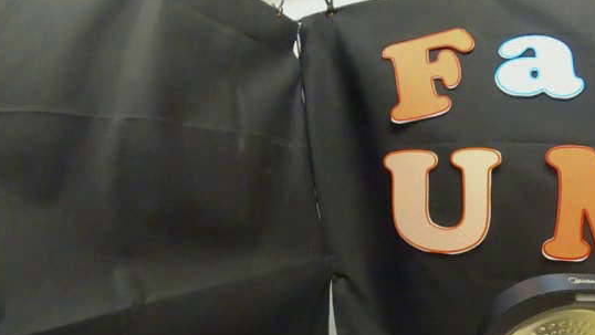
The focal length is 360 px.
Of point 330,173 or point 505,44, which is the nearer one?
point 505,44

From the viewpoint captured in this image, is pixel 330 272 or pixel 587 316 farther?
pixel 330 272

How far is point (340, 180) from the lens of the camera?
969 millimetres

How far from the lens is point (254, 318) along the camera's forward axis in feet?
2.45

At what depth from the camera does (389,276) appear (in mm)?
900

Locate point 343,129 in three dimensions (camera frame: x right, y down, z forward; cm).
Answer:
(12.3, -12.1, 98.1)

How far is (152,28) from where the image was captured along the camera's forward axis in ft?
2.20

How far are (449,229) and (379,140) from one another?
1.044 ft

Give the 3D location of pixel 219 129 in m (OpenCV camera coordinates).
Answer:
(-0.177, -0.102, 0.791)

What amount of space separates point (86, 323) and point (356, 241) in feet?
2.36

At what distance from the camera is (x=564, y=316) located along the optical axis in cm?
24.6

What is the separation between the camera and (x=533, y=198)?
65.6 cm

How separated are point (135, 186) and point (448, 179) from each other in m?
0.68

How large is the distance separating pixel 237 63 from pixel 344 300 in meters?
0.80

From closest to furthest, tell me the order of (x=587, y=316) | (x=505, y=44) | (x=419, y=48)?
(x=587, y=316)
(x=505, y=44)
(x=419, y=48)

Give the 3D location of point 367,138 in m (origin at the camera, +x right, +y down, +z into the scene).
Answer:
(0.186, -0.092, 0.953)

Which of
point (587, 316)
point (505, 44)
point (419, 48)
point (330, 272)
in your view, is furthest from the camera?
point (330, 272)

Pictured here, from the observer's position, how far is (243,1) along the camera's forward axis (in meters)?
0.90

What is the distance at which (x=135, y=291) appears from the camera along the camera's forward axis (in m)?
0.55

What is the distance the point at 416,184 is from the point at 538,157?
306 mm

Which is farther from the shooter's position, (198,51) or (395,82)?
(395,82)

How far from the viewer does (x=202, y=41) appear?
0.78m

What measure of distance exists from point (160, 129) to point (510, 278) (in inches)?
33.08
